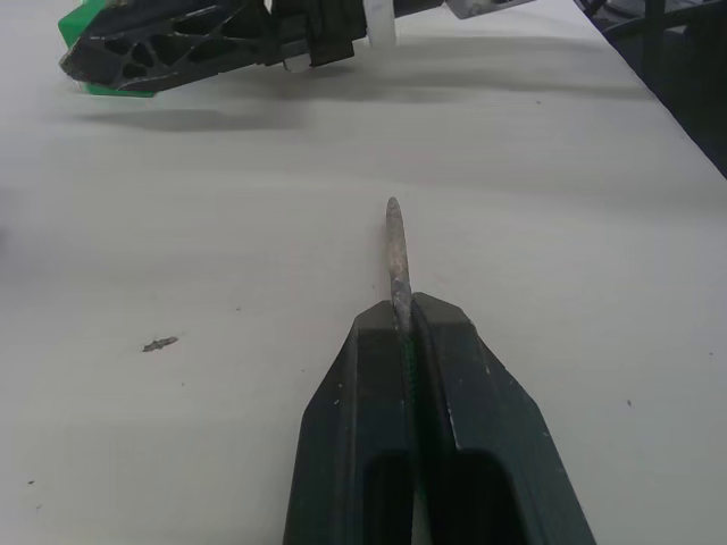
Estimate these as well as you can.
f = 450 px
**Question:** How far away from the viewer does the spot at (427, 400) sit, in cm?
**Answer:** It's roughly 7 cm from the lens.

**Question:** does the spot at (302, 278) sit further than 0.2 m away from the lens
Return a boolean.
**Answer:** False

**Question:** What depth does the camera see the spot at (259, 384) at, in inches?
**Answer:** The camera is 4 in from the spot at (259, 384).

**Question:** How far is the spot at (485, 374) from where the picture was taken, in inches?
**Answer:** Roughly 3 in.

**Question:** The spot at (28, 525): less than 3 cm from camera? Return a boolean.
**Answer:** False

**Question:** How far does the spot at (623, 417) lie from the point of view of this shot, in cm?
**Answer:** About 9 cm from the camera.

